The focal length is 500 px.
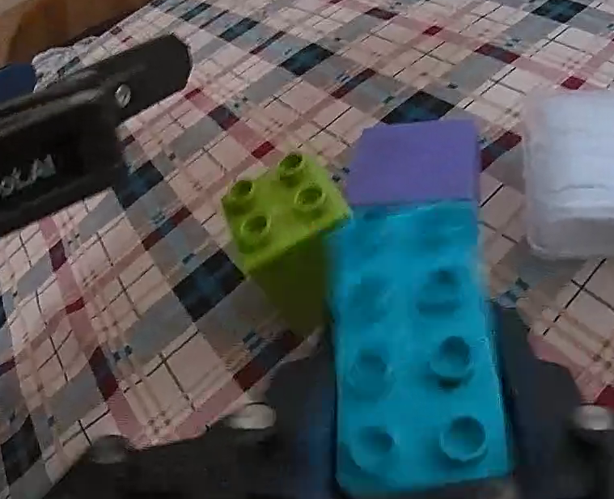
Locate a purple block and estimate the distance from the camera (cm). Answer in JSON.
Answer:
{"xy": [412, 163], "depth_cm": 14.7}

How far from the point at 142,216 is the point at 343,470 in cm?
16.2

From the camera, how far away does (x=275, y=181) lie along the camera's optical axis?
0.131m

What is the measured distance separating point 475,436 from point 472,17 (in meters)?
0.217

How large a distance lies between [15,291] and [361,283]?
0.200 metres

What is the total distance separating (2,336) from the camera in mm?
204

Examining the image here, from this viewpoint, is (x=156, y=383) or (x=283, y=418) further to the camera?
(x=156, y=383)

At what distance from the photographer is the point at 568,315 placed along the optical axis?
123 millimetres

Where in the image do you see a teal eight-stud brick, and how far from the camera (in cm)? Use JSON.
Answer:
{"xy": [421, 356], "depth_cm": 9.1}

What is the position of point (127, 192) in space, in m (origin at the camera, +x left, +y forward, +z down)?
(0.088, 0.231, -0.025)

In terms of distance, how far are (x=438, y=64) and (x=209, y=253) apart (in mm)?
130

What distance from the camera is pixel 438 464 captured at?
0.263ft

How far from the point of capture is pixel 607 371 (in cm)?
11.0

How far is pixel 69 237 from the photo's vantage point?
22.7cm

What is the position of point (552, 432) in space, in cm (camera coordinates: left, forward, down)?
(-3.9, 7.2, 3.2)

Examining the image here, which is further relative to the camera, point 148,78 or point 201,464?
point 148,78

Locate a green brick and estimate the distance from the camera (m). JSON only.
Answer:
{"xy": [283, 235], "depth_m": 0.120}

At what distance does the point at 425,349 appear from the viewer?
0.302 ft

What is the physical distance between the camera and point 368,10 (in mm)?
261

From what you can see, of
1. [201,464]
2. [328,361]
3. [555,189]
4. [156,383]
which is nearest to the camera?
[201,464]
